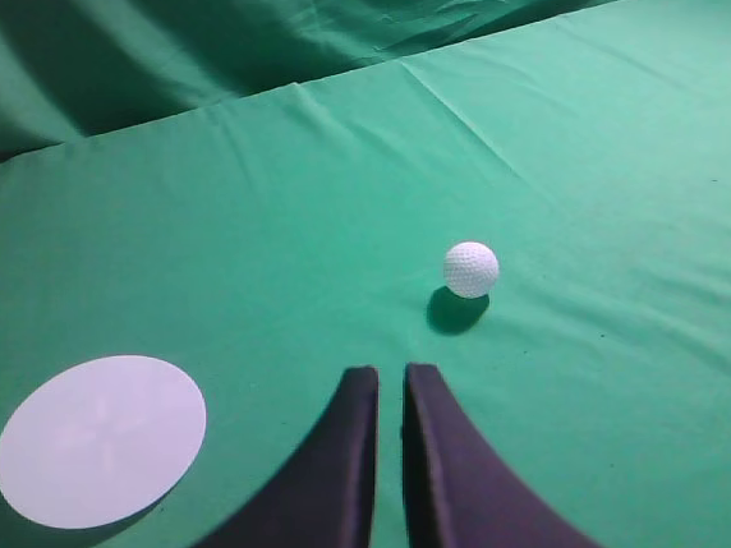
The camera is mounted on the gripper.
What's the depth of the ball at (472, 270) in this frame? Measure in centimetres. 42.9 cm
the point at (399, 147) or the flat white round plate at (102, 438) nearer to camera the flat white round plate at (102, 438)
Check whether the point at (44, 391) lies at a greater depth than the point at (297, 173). no
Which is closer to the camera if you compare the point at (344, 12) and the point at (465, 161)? the point at (465, 161)
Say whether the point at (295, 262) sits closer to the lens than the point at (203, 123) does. yes
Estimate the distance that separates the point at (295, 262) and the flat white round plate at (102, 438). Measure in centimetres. 18.7 cm
